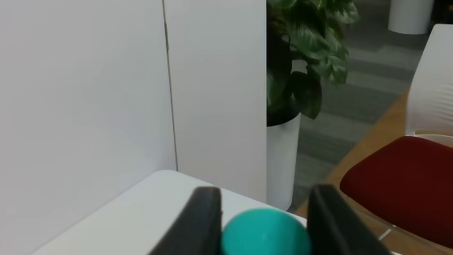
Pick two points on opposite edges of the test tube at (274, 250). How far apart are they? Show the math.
Real size ≈ 2.0 cm
Edge pixels: (221, 250), (311, 250)
Size in pixels = 311 - 221 = 90 px
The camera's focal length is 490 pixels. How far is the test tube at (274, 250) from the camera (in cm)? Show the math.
Distance = focal length · real size / size in pixels = 490 · 2.0 / 90 = 10.9 cm
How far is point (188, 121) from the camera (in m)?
0.884
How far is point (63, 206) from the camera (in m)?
0.656
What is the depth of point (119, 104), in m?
0.709
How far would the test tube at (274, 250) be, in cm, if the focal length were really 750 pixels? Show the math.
Distance = focal length · real size / size in pixels = 750 · 2.0 / 90 = 16.7 cm
